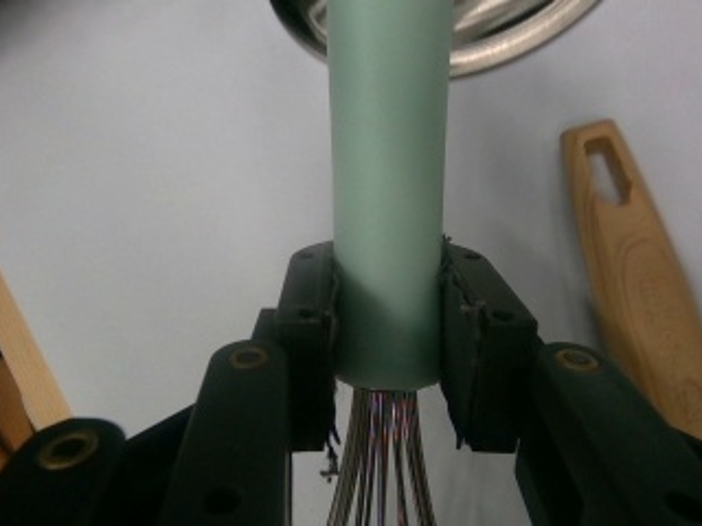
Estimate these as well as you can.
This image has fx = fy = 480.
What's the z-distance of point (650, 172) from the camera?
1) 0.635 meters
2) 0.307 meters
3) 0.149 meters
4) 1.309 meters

3)

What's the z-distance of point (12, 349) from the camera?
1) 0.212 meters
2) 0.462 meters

1)

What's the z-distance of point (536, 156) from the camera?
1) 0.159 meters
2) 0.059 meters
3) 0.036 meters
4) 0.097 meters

1)

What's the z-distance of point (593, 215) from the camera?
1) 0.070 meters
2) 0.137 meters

2)

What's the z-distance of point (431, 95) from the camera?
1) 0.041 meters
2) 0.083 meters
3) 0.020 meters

2)

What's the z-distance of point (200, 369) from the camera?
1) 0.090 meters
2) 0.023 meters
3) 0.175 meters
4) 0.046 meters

3)

